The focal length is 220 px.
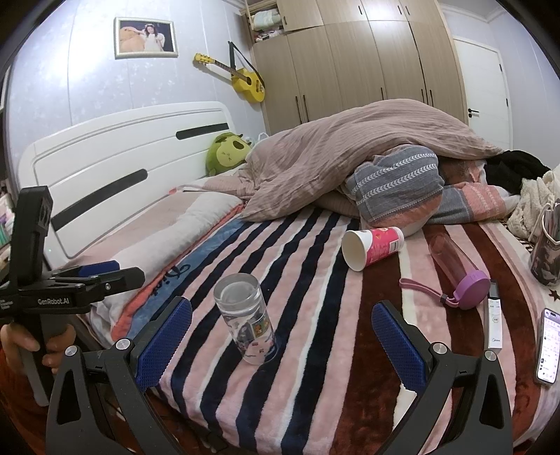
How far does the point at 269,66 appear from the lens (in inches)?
68.18

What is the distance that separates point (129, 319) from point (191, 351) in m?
0.197

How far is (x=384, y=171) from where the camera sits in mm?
464

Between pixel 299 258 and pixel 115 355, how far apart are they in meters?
0.448

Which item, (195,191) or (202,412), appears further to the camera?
(195,191)

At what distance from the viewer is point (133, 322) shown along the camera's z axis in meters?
0.381

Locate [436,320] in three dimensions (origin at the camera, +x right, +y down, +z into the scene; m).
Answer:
(0.249, 0.130, 0.254)

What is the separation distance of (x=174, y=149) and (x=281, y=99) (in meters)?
1.451

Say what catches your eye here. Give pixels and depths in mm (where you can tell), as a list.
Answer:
- white remote (494,323)
- purple bottle (459,264): 302 mm
- phone (550,344)

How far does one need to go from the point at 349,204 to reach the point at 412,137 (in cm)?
29.6

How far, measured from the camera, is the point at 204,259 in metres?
0.559

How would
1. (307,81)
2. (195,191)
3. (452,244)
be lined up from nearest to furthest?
1. (452,244)
2. (195,191)
3. (307,81)

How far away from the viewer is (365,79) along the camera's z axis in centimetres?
149.2

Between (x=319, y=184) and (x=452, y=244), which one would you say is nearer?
(x=452, y=244)

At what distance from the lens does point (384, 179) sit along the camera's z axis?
463 mm

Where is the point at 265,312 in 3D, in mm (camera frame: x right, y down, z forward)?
(-17, 94, 263)

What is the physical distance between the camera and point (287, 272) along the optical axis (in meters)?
0.455

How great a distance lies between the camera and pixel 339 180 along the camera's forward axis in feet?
1.999
